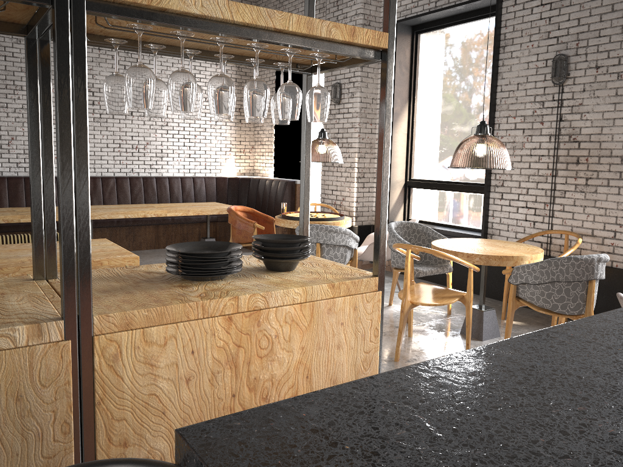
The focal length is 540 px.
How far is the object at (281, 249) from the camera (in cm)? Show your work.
Edge pixels: (252, 249), (310, 249)
Real size ≈ 25.6 cm
Apparent size = 310 - 252 = 58 px
Depth = focal length · real size / apparent size = 540 · 25.6 / 58 = 238.3 cm
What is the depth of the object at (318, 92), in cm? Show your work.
Edge pixels: (318, 52), (317, 122)
Real size ≈ 28.6 cm
Apparent size = √((318 - 317)² + (122 - 52)²) = 70 px
Depth = focal length · real size / apparent size = 540 · 28.6 / 70 = 220.6 cm
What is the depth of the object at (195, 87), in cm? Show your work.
Edge pixels: (192, 49), (192, 120)
Real size ≈ 29.0 cm
Apparent size = 120 - 49 = 71 px
Depth = focal length · real size / apparent size = 540 · 29.0 / 71 = 220.6 cm
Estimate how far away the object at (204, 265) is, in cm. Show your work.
Edge pixels: (166, 267), (242, 264)
Real size ≈ 30.8 cm
Apparent size = √((242 - 166)² + (267 - 264)²) = 76 px
Depth = focal length · real size / apparent size = 540 · 30.8 / 76 = 218.8 cm
